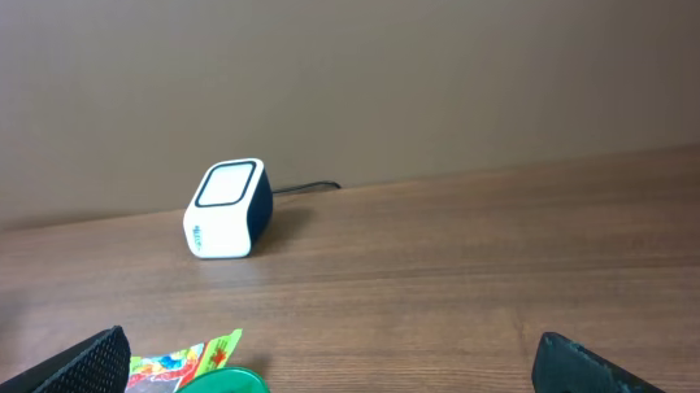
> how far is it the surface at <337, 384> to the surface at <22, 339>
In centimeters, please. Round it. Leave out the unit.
37
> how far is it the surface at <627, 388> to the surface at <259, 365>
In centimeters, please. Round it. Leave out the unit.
33
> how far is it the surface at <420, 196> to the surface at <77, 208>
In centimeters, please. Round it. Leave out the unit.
60
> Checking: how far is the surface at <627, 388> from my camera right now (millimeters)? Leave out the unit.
69
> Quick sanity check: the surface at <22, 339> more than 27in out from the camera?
No
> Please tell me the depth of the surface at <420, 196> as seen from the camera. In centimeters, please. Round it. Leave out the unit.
58
